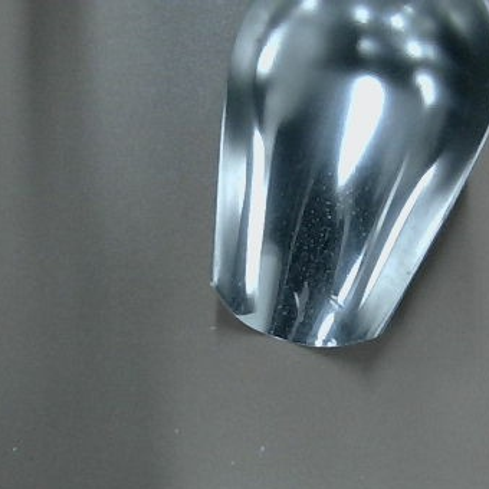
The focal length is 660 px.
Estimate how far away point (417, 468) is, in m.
0.28
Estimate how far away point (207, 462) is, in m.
0.28
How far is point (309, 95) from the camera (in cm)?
25.2
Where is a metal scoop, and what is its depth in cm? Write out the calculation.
Position in the image: (360, 107)
Edge pixels: (220, 159), (465, 178)
Size in the image = √((465 − 220)² + (178 − 159)²) = 246 px
Physical size ≈ 9.4 cm
Distance from the camera = focal length × physical size / size in the image = 660 × 9.4 / 246 = 25.2 cm
